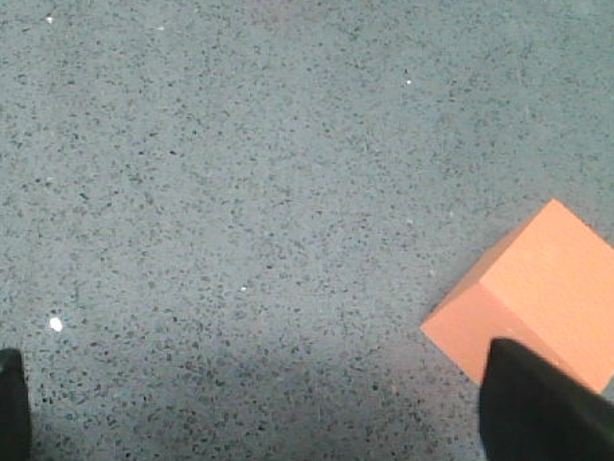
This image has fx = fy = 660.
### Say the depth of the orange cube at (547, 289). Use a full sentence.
Looking through the camera, the orange cube at (547, 289) is about 27.6 centimeters away.

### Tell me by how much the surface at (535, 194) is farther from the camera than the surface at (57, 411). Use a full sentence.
Along the optical axis, the surface at (535, 194) is offset behind the surface at (57, 411) by 11.6 centimeters.

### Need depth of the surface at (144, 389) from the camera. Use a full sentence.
Looking through the camera, the surface at (144, 389) is about 27.6 centimeters away.

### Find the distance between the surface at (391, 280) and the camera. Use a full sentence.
Relative to the camera, the surface at (391, 280) sits at a depth of 33.0 centimeters.

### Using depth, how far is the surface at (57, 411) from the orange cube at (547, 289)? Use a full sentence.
The segment joining the surface at (57, 411) and the orange cube at (547, 289) has a length of 20.3 centimeters.

